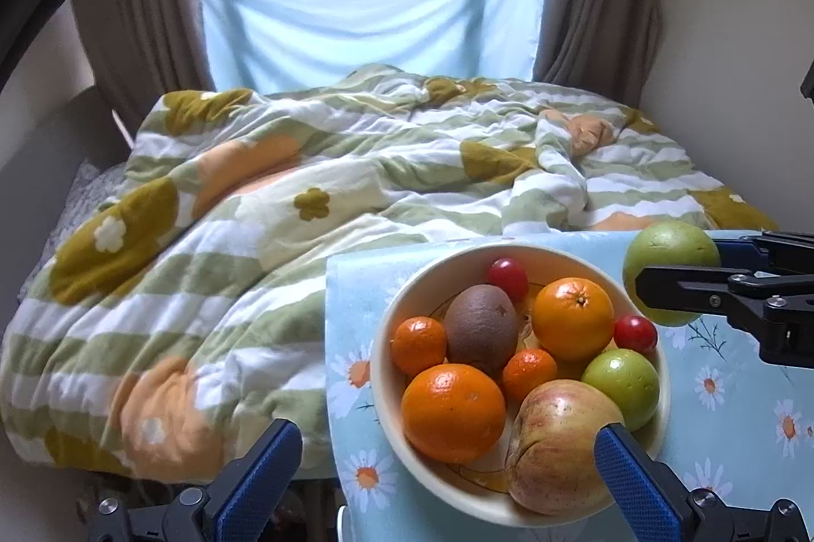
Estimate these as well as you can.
If the green fruit at (622, 374) drifted to the right in the image and the orange at (453, 407) didn't move, would the two get closer horizontally? Return JSON. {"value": "no"}
From the camera's view, which side of the green fruit at (622, 374) should I push, left or right, to slide it away from the kiwi at (481, 323)? Return JSON. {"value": "left"}
